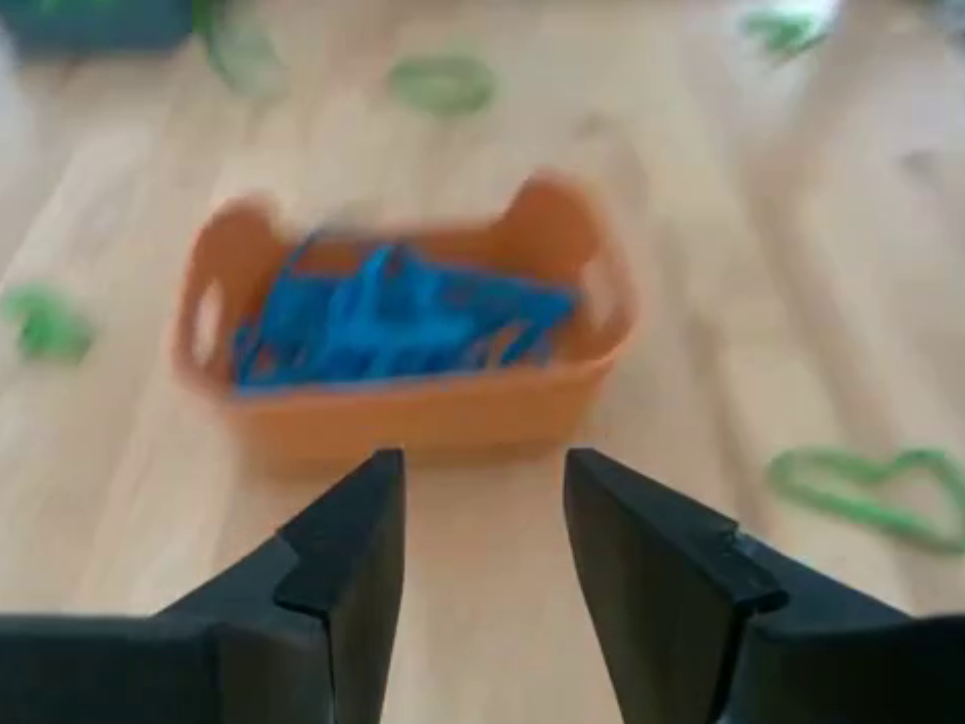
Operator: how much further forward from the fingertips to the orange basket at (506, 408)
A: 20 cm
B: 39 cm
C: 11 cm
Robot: C: 11 cm
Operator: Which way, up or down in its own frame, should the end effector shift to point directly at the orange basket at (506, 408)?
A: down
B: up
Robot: A: down
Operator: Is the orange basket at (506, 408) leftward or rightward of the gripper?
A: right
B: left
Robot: A: right
